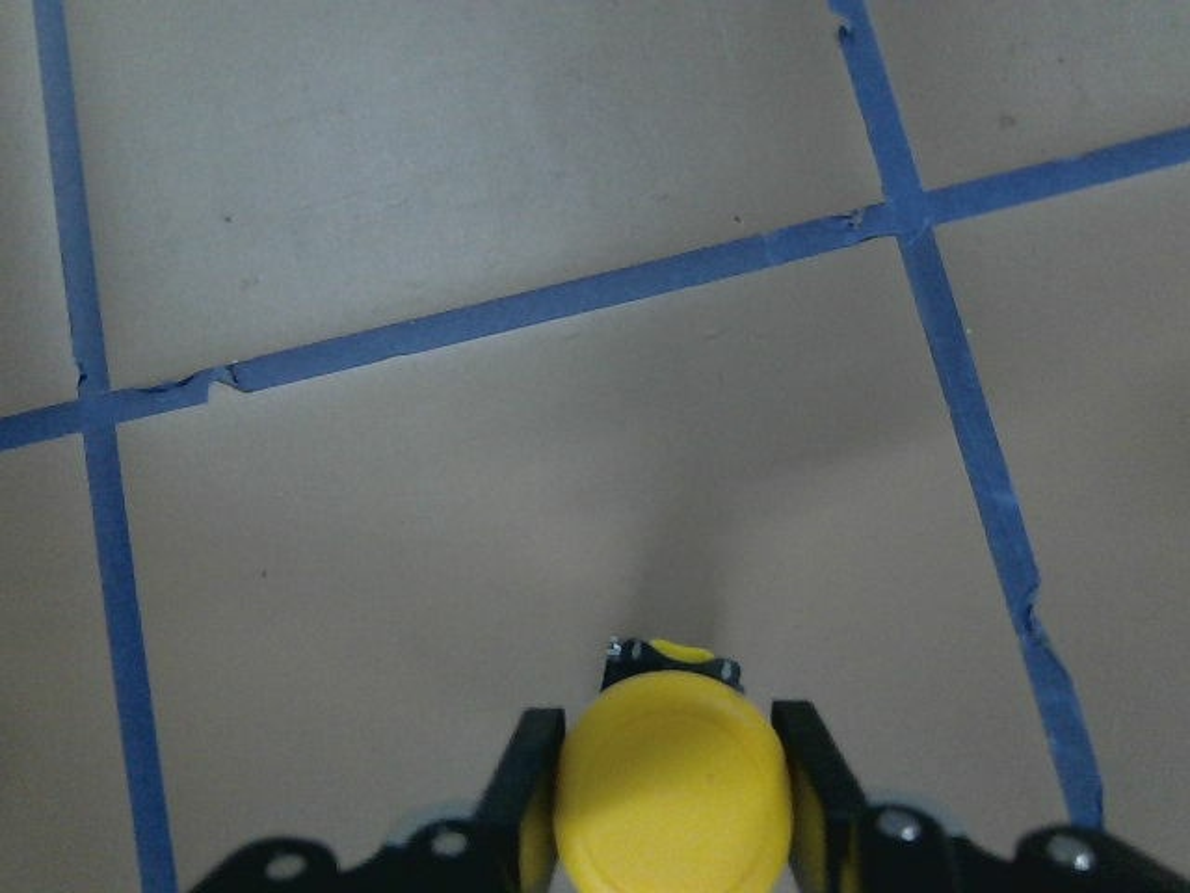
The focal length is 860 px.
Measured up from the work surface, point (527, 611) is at 0.00m.
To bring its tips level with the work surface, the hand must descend 0.07m.
